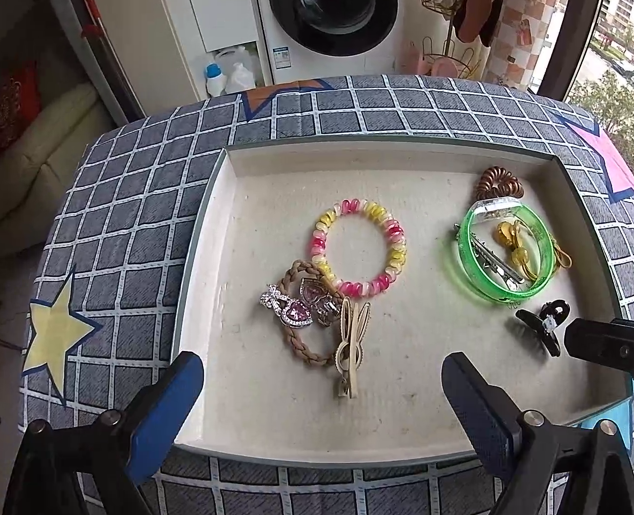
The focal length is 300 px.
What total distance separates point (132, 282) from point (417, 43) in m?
1.36

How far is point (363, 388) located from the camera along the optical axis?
15.7 centimetres

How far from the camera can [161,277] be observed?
0.678 ft

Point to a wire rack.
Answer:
(449,44)

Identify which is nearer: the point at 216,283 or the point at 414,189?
the point at 216,283

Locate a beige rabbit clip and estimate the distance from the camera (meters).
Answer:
[349, 351], 0.159 meters

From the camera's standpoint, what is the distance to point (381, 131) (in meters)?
0.26

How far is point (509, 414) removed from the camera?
66mm

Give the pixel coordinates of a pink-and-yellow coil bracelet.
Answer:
[348,207]

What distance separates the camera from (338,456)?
0.14 m

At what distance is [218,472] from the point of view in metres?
0.14

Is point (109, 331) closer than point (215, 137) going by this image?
Yes

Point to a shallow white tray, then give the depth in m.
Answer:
(231,165), 0.230 m

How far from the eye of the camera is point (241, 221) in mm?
221

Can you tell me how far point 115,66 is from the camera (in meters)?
0.66

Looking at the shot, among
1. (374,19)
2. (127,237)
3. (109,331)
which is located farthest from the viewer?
(374,19)

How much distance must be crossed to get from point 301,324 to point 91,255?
8.50 inches

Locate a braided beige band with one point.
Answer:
(299, 351)

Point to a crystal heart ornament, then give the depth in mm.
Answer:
[295,313], 174 mm

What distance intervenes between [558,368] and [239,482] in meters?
0.22

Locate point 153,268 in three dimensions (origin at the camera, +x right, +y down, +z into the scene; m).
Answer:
(-0.128, 0.007, 0.212)

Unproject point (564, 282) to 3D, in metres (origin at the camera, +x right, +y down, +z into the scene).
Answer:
(0.189, 0.017, 0.172)

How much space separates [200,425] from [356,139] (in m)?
0.22
